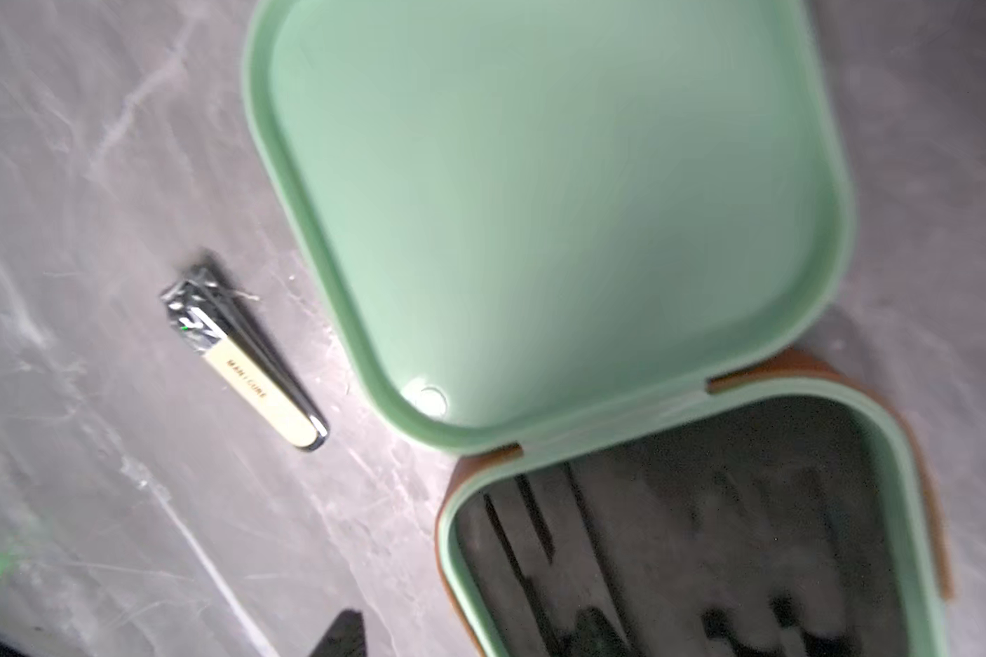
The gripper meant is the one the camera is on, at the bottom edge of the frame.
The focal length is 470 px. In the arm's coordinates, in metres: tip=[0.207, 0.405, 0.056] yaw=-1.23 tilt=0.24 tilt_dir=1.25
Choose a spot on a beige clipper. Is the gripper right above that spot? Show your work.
Beige clipper: pixel (245, 362)
Spot straight below the gripper: (468, 531)
Offset right in the image ≈ -0.064 m
Offset up in the image ≈ 0.040 m
Image right, in the arm's axes = (cos(yaw), sin(yaw)) = (cos(-1.23), sin(-1.23)) = (0.334, -0.942)
Image up, in the arm's axes = (-sin(yaw), cos(yaw)) = (0.942, 0.334)
Move = offset right × image right + offset up × image up = -0.064 × (0.334, -0.942) + 0.040 × (0.942, 0.334) = (0.016, 0.074) m
Target = tip + move = (0.207, 0.405) + (0.016, 0.074) = (0.223, 0.479) m
Distance to move = √(0.016² + 0.074²) = 0.076 m
Lined up (within 0.02 m)? 0.076 ≥ 0.02, so no
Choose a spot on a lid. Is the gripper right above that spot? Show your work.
Lid: pixel (548, 197)
Spot straight below the gripper: (468, 531)
Offset right in the image ≈ 0.015 m
Offset up in the image ≈ 0.081 m
Image right, in the arm's axes = (cos(yaw), sin(yaw)) = (cos(-1.23), sin(-1.23)) = (0.334, -0.942)
Image up, in the arm's axes = (-sin(yaw), cos(yaw)) = (0.942, 0.334)
Move = offset right × image right + offset up × image up = 0.015 × (0.334, -0.942) + 0.081 × (0.942, 0.334) = (0.081, 0.013) m
Target = tip + move = (0.207, 0.405) + (0.081, 0.013) = (0.288, 0.418) m
Distance to move = √(0.081² + 0.013²) = 0.082 m
Lined up (within 0.02 m)? 0.082 ≥ 0.02, so no
